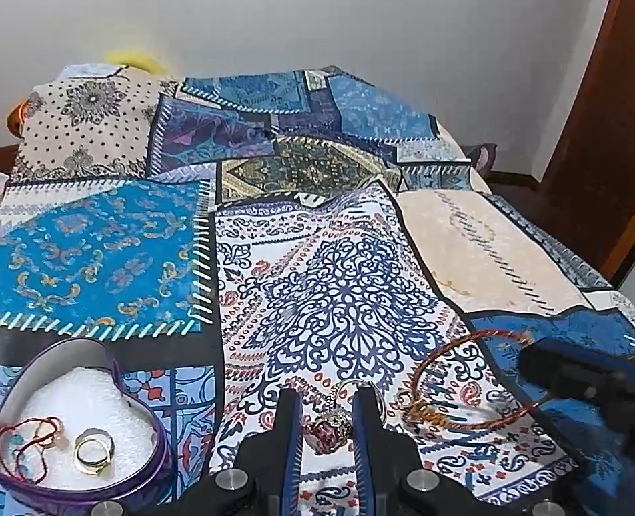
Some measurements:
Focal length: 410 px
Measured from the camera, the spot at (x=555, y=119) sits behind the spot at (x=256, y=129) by one thousand two hundred twenty-five millimetres.
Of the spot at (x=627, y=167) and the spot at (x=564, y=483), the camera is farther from the spot at (x=627, y=167).
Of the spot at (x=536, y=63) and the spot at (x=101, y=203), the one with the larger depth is the spot at (x=536, y=63).
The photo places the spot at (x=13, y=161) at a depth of seven hundred forty millimetres.
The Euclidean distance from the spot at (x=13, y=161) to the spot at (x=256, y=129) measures five hundred ninety-eight millimetres.
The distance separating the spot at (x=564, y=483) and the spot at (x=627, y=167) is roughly one thousand nine hundred twenty-three millimetres.
